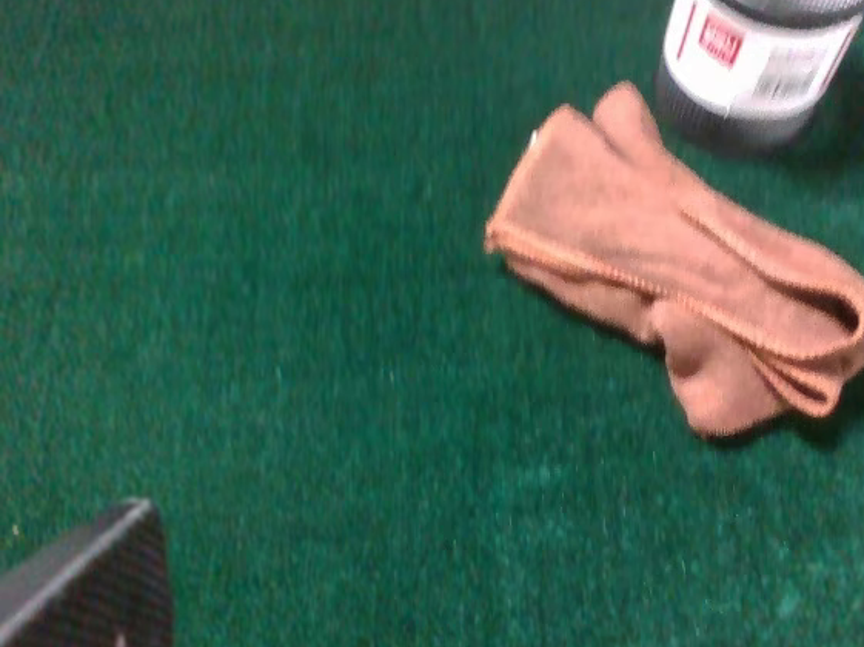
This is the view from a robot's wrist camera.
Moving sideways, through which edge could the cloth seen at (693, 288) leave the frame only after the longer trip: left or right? Left
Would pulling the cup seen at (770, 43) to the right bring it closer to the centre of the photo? No
